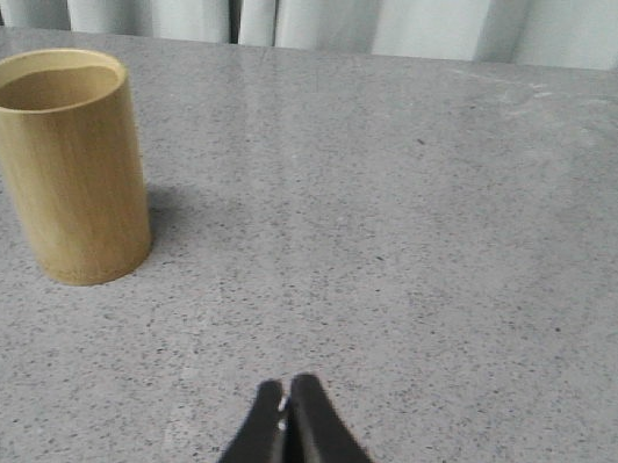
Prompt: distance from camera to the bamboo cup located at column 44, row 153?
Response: The depth is 30.7 cm.

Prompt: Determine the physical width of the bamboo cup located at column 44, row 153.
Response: About 7.5 cm across.

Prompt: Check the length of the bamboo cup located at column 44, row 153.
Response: It's about 14.4 cm long.

